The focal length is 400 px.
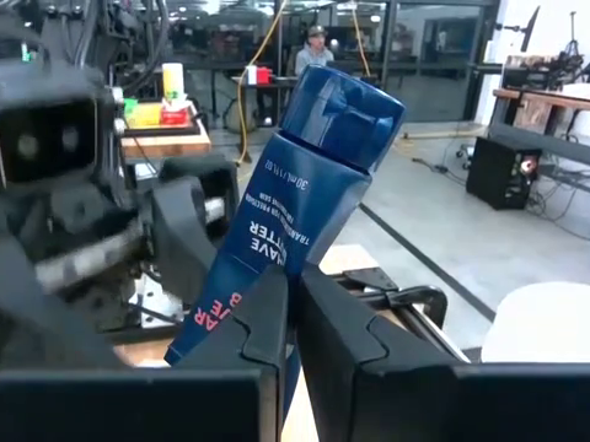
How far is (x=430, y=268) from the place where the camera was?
7.991 ft

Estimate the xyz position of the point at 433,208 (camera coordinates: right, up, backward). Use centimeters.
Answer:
(109.0, 10.4, -329.5)

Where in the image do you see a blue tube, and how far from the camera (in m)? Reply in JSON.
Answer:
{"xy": [293, 221], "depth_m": 0.103}

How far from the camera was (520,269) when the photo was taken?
245.6cm

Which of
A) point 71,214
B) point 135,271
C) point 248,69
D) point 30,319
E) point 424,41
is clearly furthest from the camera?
point 424,41

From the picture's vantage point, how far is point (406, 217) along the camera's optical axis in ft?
10.16

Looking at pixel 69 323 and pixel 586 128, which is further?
pixel 586 128

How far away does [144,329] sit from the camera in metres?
0.47

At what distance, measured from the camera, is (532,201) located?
335.8 cm

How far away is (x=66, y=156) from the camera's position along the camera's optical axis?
0.17 meters

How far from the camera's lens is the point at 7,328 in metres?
0.12

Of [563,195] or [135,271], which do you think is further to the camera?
[563,195]

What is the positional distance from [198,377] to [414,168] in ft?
14.64

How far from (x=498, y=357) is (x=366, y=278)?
0.39 m

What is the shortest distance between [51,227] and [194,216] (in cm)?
6.3

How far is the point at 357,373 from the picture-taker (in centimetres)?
6.1

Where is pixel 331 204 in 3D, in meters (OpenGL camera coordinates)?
(0.009, 0.004, -0.102)

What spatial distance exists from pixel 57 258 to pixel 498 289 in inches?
95.47
